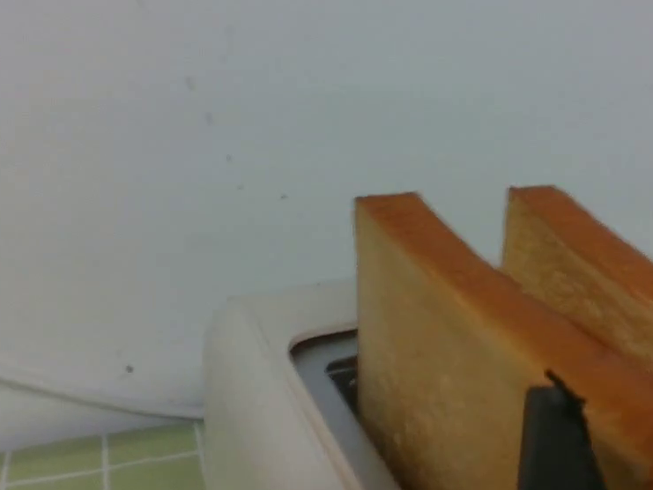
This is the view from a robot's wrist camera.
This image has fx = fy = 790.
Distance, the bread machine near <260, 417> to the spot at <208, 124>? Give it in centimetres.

21.0

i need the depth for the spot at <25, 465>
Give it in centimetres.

44.4

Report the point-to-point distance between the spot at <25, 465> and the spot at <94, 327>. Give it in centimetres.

8.5

